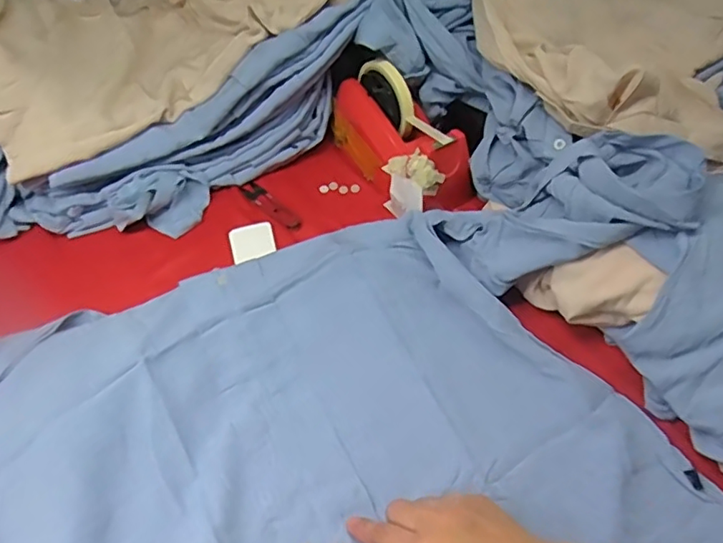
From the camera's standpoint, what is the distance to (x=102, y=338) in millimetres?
512

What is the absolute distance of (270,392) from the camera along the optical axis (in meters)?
0.502

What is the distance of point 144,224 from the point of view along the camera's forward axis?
641mm

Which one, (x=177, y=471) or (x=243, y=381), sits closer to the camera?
(x=177, y=471)

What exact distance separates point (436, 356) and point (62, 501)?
323 millimetres

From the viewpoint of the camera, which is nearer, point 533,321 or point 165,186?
point 533,321

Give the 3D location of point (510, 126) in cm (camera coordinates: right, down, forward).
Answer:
(14.9, -14.4, 56.6)

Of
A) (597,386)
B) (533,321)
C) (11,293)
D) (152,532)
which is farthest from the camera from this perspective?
(11,293)

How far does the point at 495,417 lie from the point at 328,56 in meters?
0.425

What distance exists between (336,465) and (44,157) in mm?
432

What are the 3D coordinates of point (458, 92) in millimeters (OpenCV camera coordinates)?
(108, -200, 633)

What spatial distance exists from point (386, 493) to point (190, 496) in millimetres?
155

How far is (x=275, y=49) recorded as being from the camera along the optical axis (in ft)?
2.034

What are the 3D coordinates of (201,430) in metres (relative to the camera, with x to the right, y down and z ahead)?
(-0.134, 0.134, 0.476)

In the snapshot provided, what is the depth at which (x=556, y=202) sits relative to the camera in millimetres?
496

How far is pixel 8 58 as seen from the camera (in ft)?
1.981

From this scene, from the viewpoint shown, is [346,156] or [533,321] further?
[346,156]

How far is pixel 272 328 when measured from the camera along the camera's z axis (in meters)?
0.531

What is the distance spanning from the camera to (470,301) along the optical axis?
20.89 inches

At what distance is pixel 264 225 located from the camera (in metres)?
0.633

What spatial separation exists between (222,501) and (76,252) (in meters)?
0.342

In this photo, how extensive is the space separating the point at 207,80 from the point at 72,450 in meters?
0.412

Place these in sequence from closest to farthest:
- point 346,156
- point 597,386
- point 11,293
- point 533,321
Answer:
1. point 597,386
2. point 533,321
3. point 11,293
4. point 346,156
